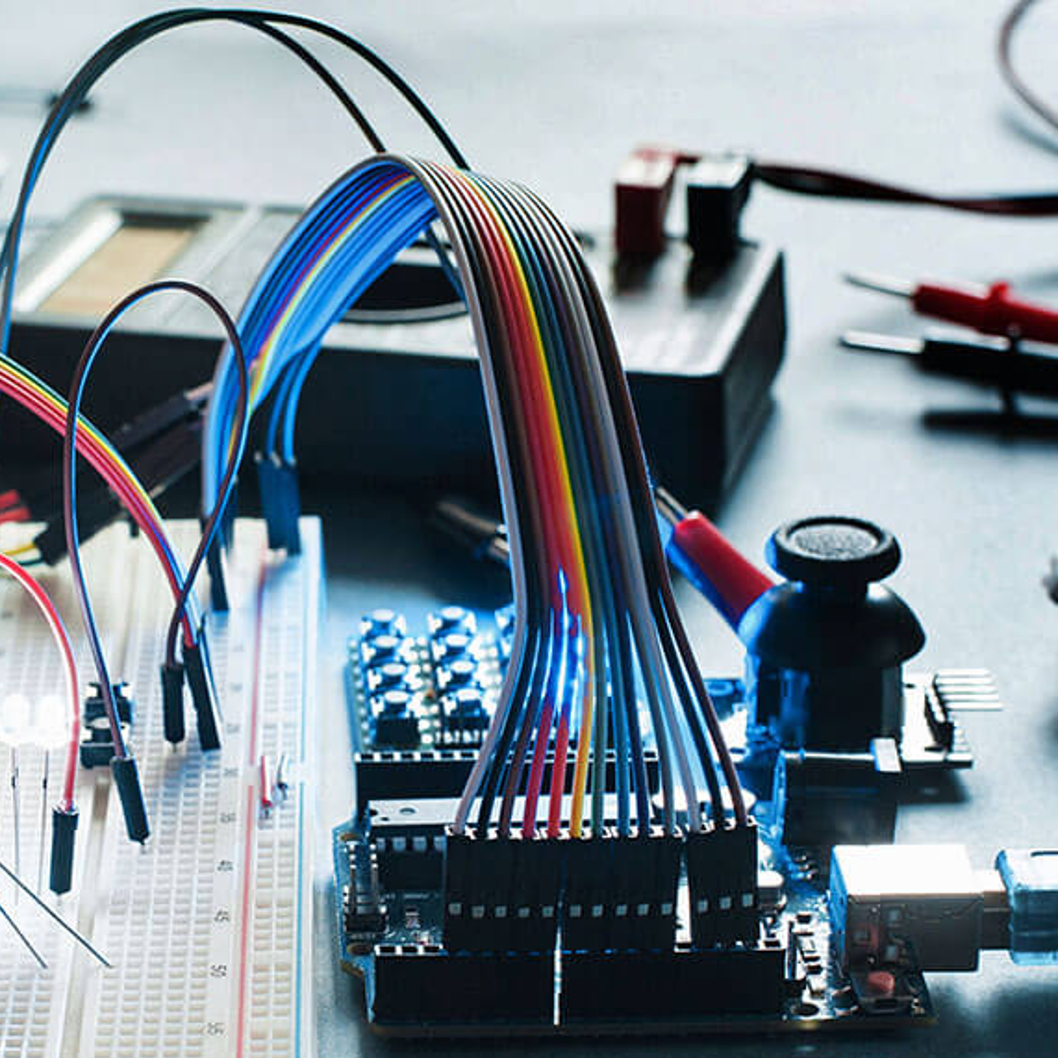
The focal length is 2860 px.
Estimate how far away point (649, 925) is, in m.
0.34
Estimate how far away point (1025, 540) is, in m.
0.44
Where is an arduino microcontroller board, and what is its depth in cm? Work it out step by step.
Position in the image: (590, 884)
Edge pixels: (340, 829), (918, 968)
Span in pixels = √((918 − 340)² + (968 − 829)²) = 594 px
Real span ≈ 7.2 cm
Depth = focal length × real span / span in pixels = 2860 × 7.2 / 594 = 34.7 cm
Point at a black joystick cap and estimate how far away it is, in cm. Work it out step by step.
Position in the image: (834, 551)
Edge pixels: (766, 549), (897, 554)
Span in pixels = √((897 − 766)² + (554 − 549)²) = 131 px
Real span ≈ 1.7 cm
Depth = focal length × real span / span in pixels = 2860 × 1.7 / 131 = 37.1 cm
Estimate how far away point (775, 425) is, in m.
0.48
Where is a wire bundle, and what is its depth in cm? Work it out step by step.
Position in the image: (549, 497)
Edge pixels: (365, 163), (677, 831)
Span in pixels = √((677 − 365)² + (831 − 163)²) = 737 px
Real span ≈ 8.6 cm
Depth = focal length × real span / span in pixels = 2860 × 8.6 / 737 = 33.4 cm
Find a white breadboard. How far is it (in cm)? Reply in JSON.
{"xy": [151, 908], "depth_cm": 35.5}
